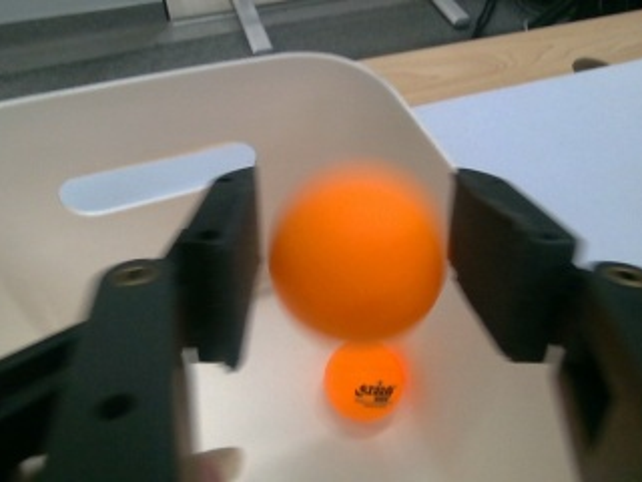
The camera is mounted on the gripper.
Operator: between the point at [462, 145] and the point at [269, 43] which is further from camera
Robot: the point at [269, 43]
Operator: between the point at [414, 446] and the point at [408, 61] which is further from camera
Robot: the point at [408, 61]
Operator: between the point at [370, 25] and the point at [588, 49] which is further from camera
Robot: the point at [370, 25]
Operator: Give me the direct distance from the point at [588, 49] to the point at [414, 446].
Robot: 48.8 cm
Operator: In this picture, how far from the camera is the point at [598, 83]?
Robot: 41.0 cm
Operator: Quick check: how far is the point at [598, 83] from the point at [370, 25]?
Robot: 143.7 cm
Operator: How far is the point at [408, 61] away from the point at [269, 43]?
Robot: 117.5 cm
